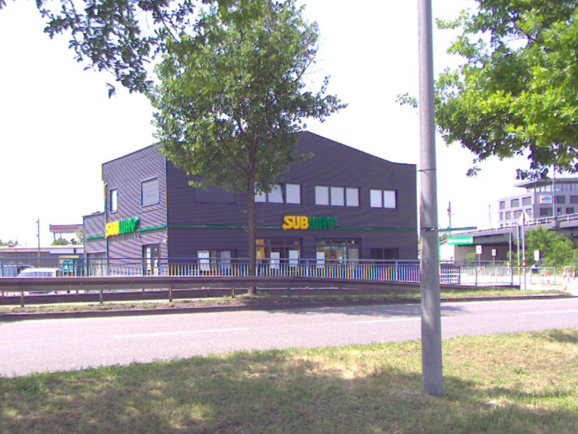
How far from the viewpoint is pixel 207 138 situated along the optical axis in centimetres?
1582

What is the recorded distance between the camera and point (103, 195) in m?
32.7

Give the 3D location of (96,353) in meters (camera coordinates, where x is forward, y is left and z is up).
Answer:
(7.99, 2.69, -1.84)

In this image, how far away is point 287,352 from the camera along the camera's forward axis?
24.1ft

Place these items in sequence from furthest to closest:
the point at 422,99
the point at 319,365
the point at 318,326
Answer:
the point at 318,326
the point at 319,365
the point at 422,99

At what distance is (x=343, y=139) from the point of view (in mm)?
35541

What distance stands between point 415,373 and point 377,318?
6696 millimetres

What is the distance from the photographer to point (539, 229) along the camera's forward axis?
77.3 meters

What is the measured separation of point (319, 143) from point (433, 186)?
91.9 feet

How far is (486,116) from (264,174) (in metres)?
8.61

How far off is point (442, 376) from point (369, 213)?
3009 cm

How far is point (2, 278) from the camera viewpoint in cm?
1273

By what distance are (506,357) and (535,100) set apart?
10.6 ft

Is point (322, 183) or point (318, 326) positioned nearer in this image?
point (318, 326)

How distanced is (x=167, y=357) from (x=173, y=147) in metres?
9.91

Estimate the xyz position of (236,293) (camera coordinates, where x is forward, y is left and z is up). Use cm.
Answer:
(1637, 145, -203)

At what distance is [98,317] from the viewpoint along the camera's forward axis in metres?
12.1

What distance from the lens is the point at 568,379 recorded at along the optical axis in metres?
7.00

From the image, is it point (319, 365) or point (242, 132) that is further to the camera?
point (242, 132)

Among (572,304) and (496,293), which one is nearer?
(572,304)

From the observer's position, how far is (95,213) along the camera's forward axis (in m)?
33.5

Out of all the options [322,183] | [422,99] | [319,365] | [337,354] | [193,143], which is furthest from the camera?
[322,183]

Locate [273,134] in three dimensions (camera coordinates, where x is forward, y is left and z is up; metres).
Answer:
(18.42, 0.51, 2.40)
